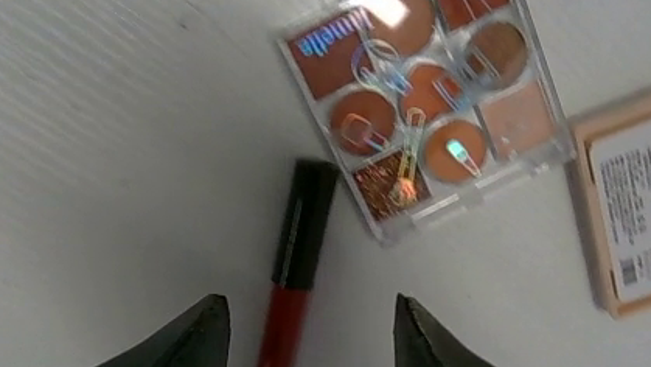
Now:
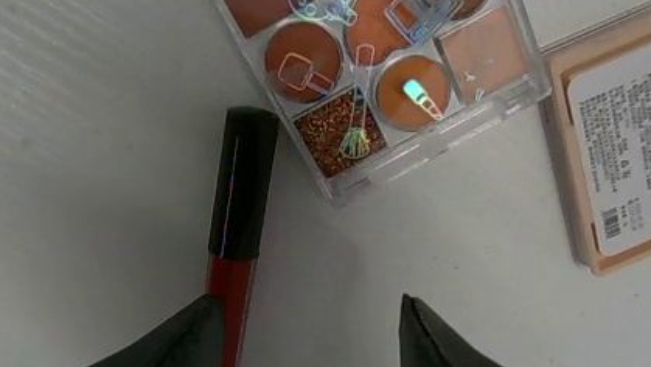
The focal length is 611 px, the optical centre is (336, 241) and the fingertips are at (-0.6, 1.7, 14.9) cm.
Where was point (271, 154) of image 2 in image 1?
[329, 199]
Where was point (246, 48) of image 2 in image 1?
[315, 110]
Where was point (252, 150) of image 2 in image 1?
[312, 194]
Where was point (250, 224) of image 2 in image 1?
[306, 259]
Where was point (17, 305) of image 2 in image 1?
[103, 322]
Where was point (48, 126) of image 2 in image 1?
[146, 170]
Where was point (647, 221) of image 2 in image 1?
out of view
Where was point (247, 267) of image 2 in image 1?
[303, 298]
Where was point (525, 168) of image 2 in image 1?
[552, 220]
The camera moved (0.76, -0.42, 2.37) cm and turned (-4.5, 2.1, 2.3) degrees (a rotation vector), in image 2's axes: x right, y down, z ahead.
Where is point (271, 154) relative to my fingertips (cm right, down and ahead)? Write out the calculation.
Match in image 1: (329, 199)
Lens distortion: small
Without the rotation = (329, 199) rotated by (4.5, -2.1, -2.3) degrees = (304, 151)
Parallax in x = 304 - 271 = 33 px
Pixels from centre = 304 - 336 = -32 px
Depth = (focal length * move right - pixels from centre * move ahead) / parallax = (611 * 0.76 - (-32) * 2.37) / 33 = (464.36 - (-75.84)) / 33 = 540.2 / 33 = 16.4 cm
Right of the camera = (x - centre x) * depth / focal length = (271 - 336) * 16.4 / 611 = -1.7 cm
Down from the camera = (y - centre y) * depth / focal length = (154 - 241) * 16.4 / 611 = -2.3 cm
From the fingertips = (right, down, depth) - fingertips = (-1.7, -2.3, 16.4) - (-0.6, 1.7, 14.9) = (-1.1, -4.0, 1.5) cm
Between the fingers? no
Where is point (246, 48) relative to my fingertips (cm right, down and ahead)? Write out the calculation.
Match in image 1: (315, 110)
Lens distortion: small
Without the rotation = (315, 110) rotated by (4.5, -2.1, -2.3) degrees = (286, 60)
Parallax in x = 286 - 246 = 40 px
Pixels from centre = 286 - 336 = -50 px
Depth = (focal length * move right - pixels from centre * move ahead) / parallax = (611 * 0.76 - (-50) * 2.37) / 40 = (464.36 - (-118.5)) / 40 = 582.86 / 40 = 14.6 cm
Right of the camera = (x - centre x) * depth / focal length = (246 - 336) * 14.6 / 611 = -2.2 cm
Down from the camera = (y - centre y) * depth / focal length = (48 - 241) * 14.6 / 611 = -4.6 cm
From the fingertips = (right, down, depth) - fingertips = (-2.2, -4.6, 14.6) - (-0.6, 1.7, 14.9) = (-1.6, -6.3, -0.3) cm
Between the fingers? no
